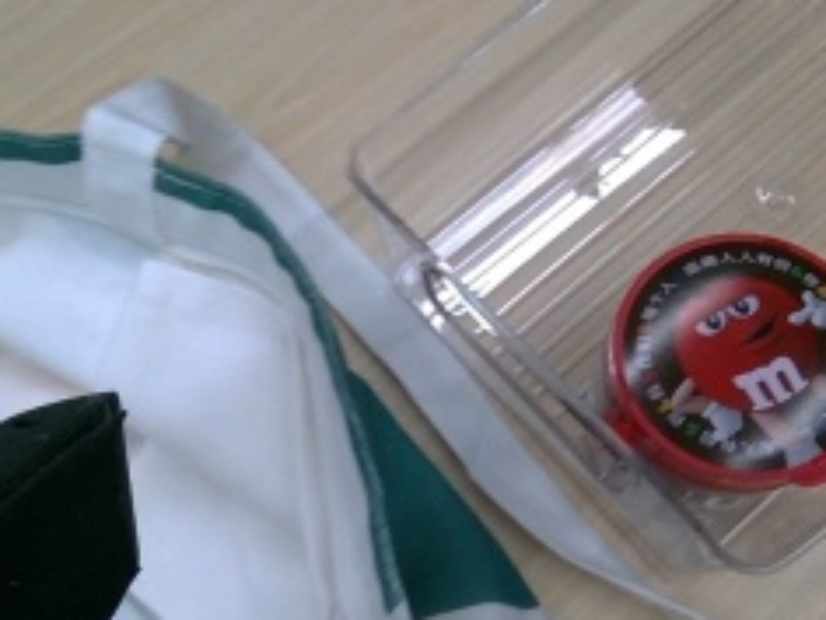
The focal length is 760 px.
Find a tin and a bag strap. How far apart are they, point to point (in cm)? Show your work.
Tin: at (743, 355), depth ≈ 19.3 cm
Bag strap: at (579, 527), depth ≈ 25.3 cm
Gap across the image ≈ 6.1 cm
Depth gap = 25.3 - 19.3 = 6.0 cm
Straight-line distance = √(gap across the image² + depth gap²) = √(6.1² + 6.0²) = 8.6 cm
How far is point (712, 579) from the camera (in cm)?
25.0
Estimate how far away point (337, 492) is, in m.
0.20
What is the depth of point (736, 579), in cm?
24.9
